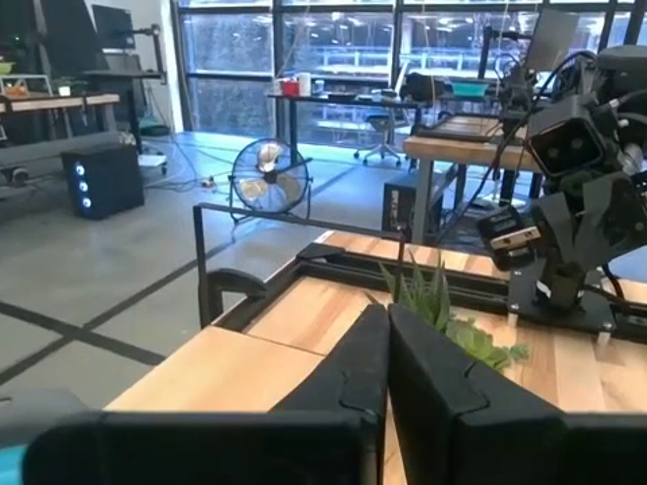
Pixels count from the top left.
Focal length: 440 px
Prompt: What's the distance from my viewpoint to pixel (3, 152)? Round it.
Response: About 293 cm

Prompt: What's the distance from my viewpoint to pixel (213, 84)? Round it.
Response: About 489 cm

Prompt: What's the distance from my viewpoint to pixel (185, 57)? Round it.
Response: About 489 cm

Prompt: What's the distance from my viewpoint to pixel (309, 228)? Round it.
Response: About 307 cm

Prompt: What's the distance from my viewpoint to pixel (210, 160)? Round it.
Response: About 447 cm

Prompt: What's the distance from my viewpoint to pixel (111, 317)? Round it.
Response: About 208 cm

